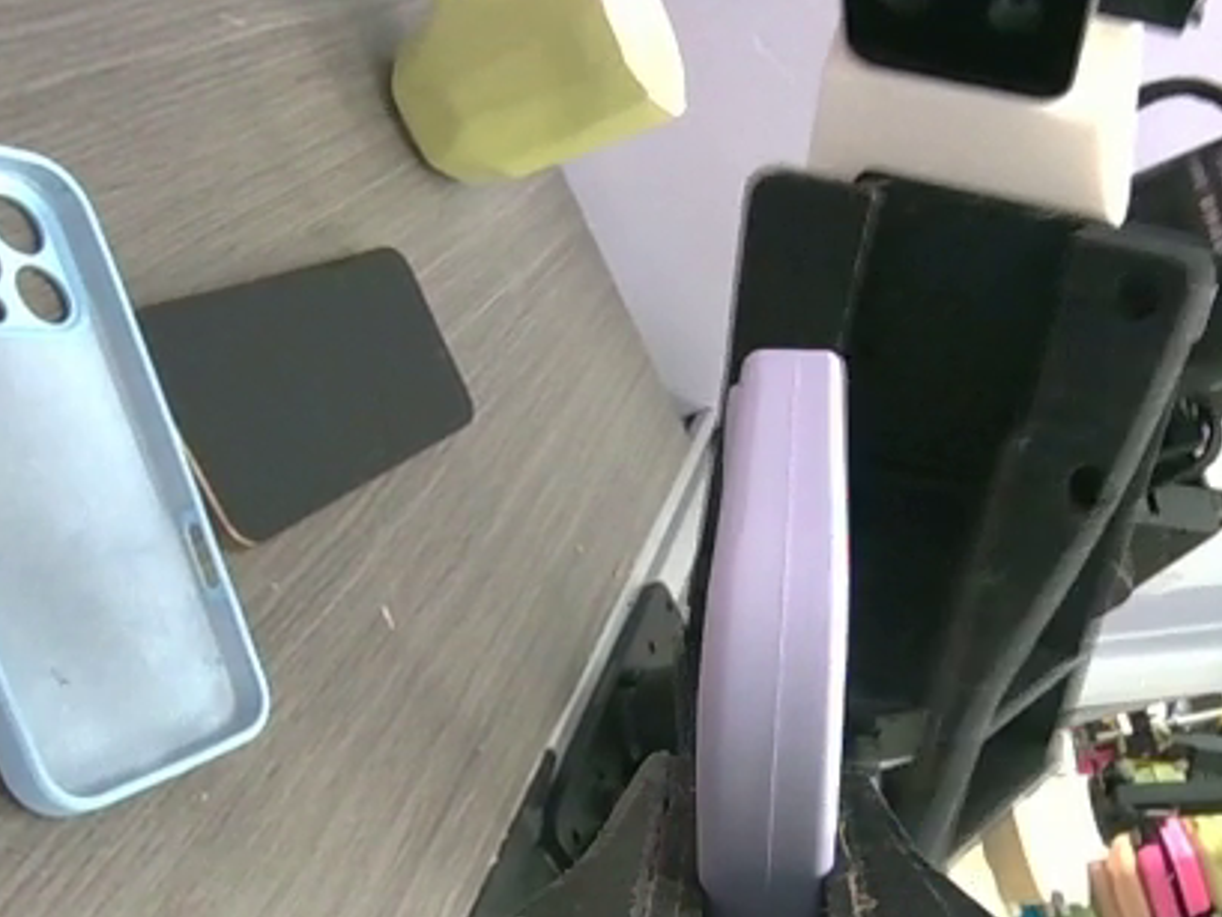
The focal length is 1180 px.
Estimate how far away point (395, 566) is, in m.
0.433
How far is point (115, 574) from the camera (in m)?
0.309
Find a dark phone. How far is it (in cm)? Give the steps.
Pixel: (312, 377)
Opposite edges: (270, 278), (354, 489)
Size in pixels = √((354 - 270)² + (489 - 278)²) = 227 px
Actual size ≈ 7.5 cm
Distance from the camera = focal length · actual size / size in pixels = 1180 · 7.5 / 227 = 39.0 cm
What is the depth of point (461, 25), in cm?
48.9
